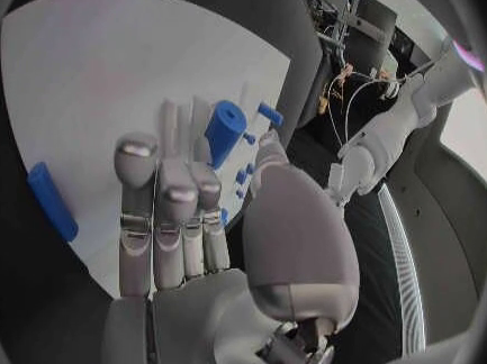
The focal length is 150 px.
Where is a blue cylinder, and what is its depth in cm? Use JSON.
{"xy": [227, 123], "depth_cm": 13.7}
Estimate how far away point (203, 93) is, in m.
0.14
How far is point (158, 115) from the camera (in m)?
0.11
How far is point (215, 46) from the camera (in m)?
0.12
